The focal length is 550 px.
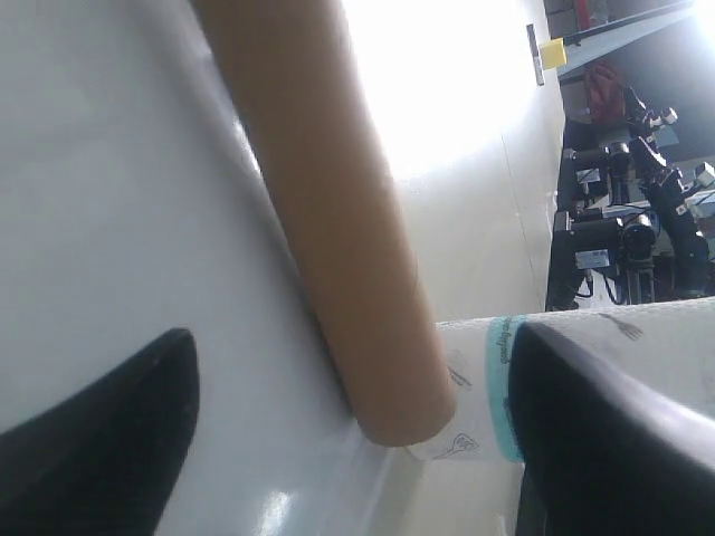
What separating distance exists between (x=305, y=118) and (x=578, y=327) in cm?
19.0

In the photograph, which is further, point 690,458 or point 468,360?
point 468,360

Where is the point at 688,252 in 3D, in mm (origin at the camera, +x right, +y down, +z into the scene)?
(652, 19, 1087)

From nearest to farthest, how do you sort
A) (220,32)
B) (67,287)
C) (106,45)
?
(67,287), (106,45), (220,32)

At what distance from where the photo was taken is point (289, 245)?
0.230 meters

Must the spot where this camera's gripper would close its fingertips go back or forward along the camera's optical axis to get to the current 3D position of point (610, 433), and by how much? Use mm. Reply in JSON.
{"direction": "back", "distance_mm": 42}

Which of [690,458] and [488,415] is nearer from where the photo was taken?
[690,458]

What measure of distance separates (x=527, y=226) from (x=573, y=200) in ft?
3.165

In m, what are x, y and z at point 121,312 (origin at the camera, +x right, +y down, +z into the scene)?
(-0.067, 0.020, 0.159)

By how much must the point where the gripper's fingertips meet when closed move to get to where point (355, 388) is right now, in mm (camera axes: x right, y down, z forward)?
(-1, 35, 135)

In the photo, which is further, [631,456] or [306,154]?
[306,154]

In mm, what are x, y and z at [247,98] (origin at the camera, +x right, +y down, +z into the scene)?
(-39, -52, 198)

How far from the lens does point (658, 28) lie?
2.957 m

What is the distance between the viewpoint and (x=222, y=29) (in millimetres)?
188

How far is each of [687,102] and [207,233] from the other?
12.428 ft

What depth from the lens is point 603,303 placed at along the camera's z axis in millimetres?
1259

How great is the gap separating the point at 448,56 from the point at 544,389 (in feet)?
1.671

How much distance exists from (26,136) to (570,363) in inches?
5.41

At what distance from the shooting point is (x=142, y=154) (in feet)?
0.578

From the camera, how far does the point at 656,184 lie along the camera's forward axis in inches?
41.38

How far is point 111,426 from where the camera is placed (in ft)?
0.249

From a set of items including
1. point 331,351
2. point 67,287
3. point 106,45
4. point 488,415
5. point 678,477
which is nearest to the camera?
point 678,477

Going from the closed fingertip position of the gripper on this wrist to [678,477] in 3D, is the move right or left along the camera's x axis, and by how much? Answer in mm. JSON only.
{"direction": "right", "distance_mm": 35}

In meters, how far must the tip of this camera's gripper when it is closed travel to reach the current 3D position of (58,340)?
0.079

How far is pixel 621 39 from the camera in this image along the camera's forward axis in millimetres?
3038

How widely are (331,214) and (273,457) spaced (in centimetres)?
9.7

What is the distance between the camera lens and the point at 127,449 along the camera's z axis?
0.080m
